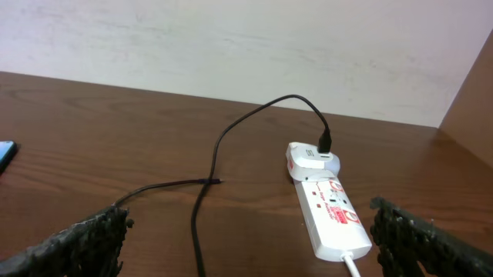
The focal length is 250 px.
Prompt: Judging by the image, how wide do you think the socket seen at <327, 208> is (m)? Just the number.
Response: 0.063

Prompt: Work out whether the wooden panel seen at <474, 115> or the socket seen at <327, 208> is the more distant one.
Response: wooden panel

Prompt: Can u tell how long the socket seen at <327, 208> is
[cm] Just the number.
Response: 14.5

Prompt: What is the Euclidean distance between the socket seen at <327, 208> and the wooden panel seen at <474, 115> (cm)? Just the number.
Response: 48.2

